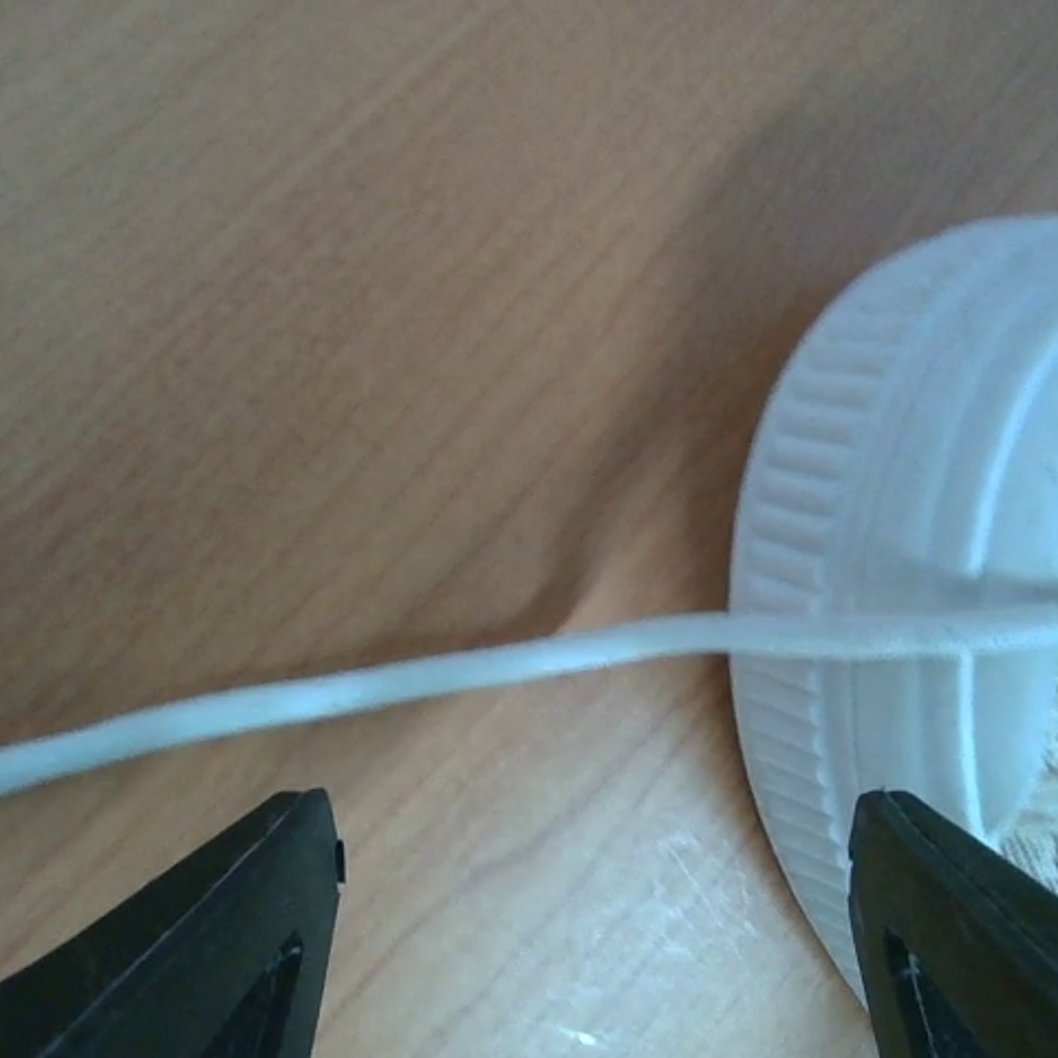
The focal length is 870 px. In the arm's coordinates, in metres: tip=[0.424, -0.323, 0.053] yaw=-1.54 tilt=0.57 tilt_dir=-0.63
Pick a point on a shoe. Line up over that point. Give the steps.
Shoe: at (1041, 408)
Going straight down, the gripper lands at: (501, 761)
Offset right in the picture ≈ 0.054 m
Offset up in the picture ≈ 0.049 m
Picture right, in the arm's axes = (cos(yaw), sin(yaw)) = (cos(-1.54), sin(-1.54)) = (0.031, -1.000)
Picture up, in the arm's axes = (-sin(yaw), cos(yaw)) = (1.000, 0.031)
Move = offset right × picture right + offset up × picture up = 0.054 × (0.031, -1.000) + 0.049 × (1.000, 0.031) = (0.051, -0.052) m
Goal = tip + move = (0.424, -0.323) + (0.051, -0.052) = (0.475, -0.375) m
Distance to move = √(0.051² + (-0.052)²) = 0.073 m
Lined up before moving (within 0.02 m)? 0.073 ≥ 0.02, so no
